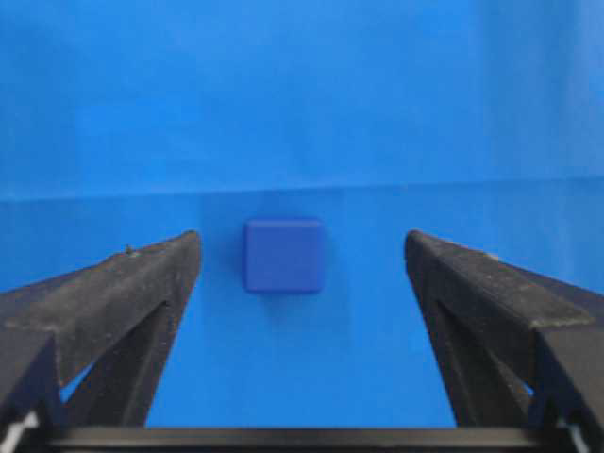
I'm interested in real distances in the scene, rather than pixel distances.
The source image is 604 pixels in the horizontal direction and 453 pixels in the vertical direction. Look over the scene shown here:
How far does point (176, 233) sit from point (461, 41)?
20.3cm

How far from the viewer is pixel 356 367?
0.351m

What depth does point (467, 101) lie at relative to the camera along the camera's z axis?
0.351 meters

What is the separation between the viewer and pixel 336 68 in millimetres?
354

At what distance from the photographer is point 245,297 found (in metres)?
0.355

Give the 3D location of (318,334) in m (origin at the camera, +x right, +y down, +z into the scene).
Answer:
(0.016, 0.066, 0.353)

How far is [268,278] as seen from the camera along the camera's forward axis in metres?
0.311

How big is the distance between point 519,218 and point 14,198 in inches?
11.80

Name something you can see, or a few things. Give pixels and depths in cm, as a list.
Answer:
- blue block (284, 256): 31.1 cm

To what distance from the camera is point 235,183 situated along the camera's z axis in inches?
14.01

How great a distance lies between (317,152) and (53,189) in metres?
0.160

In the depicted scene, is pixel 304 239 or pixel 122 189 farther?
pixel 122 189

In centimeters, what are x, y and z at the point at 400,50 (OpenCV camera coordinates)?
(6.4, -10.1, 35.3)

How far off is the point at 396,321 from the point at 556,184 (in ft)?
0.402

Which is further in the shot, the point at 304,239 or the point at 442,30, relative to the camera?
the point at 442,30

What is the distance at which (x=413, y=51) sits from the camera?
13.87 inches

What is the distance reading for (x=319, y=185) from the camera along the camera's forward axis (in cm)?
35.4
